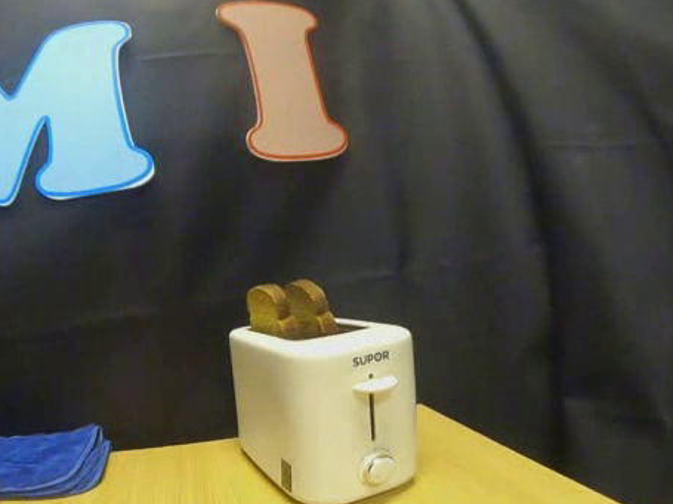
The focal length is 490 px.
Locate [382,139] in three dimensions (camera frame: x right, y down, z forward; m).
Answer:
(0.081, -0.197, 0.723)

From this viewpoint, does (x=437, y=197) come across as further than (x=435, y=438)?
Yes

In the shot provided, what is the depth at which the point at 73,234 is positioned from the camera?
0.52 m

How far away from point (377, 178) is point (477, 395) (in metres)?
0.38

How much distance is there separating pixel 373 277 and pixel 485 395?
250 millimetres

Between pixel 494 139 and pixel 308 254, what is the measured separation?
0.35m

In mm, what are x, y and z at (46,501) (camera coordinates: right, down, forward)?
(-278, 288, 347)

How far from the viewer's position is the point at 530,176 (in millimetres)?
637

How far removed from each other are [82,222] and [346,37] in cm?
55.8

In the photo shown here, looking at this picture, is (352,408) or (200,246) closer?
(352,408)

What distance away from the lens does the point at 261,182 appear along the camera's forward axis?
0.64 m

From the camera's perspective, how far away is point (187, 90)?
24.30 inches

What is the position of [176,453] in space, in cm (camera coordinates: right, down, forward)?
(-18.6, 28.3, 51.0)

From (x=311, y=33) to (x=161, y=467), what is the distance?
0.77m

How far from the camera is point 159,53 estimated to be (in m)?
0.61

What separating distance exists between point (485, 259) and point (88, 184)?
55.0cm

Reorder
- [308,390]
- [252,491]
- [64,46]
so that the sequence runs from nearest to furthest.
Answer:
[308,390] → [252,491] → [64,46]

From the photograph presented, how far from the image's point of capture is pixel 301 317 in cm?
46.3

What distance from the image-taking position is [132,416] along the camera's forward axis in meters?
0.53

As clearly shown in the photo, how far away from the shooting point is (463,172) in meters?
0.69

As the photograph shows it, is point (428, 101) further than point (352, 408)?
Yes

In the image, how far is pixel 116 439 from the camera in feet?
1.71

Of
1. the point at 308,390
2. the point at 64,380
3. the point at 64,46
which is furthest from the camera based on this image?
the point at 64,46
